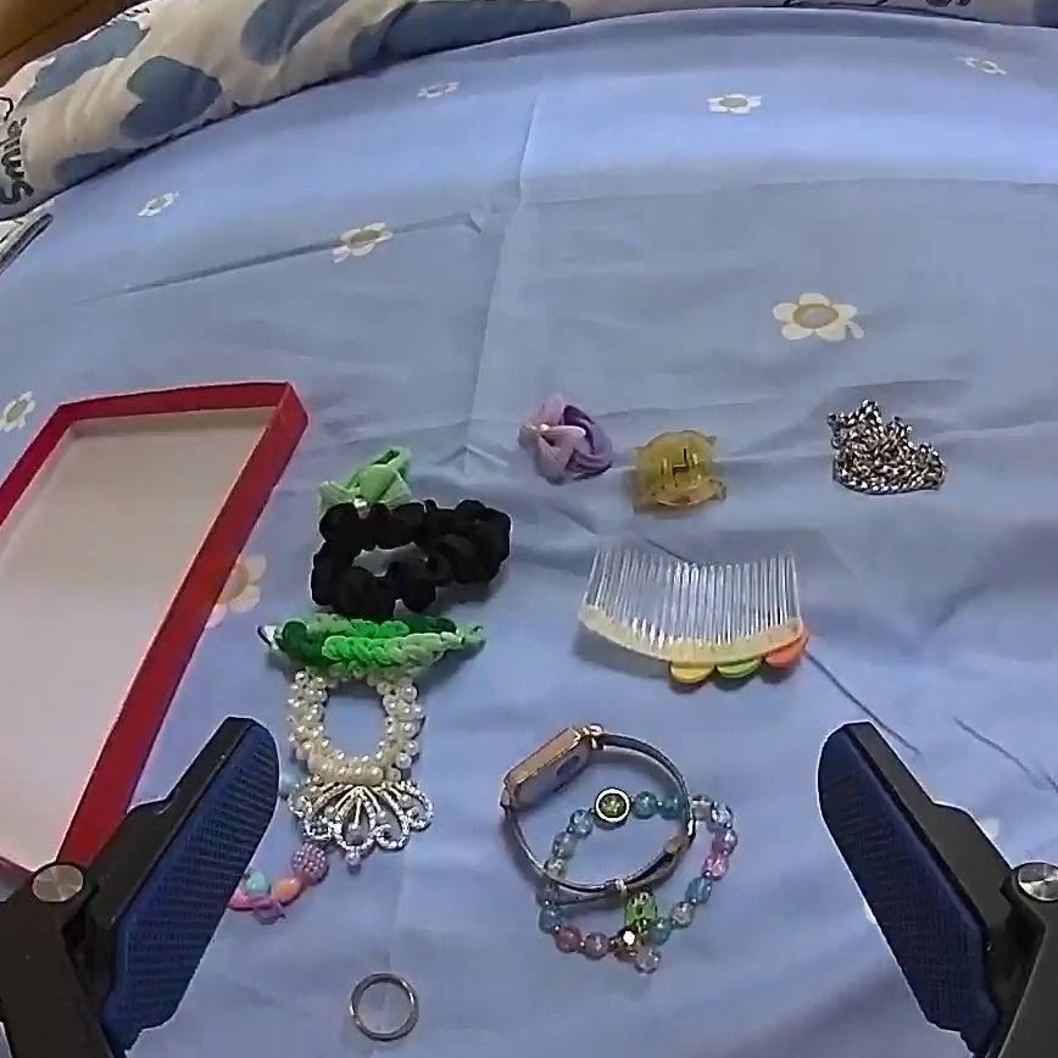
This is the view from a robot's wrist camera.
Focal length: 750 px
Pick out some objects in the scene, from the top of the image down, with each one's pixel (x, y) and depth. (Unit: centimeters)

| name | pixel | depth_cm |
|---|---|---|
| purple hair tie | [564, 441] | 33.7 |
| silver metal chain | [874, 452] | 32.0 |
| yellow hair claw clip | [675, 469] | 31.1 |
| green braided hair tie | [382, 479] | 34.5 |
| black scrunchie | [466, 544] | 29.9 |
| clear plastic hair comb | [644, 600] | 29.2 |
| green braided hair tie | [337, 644] | 27.9 |
| pearl hair tie | [354, 806] | 25.1 |
| beaded bracelet | [641, 933] | 20.9 |

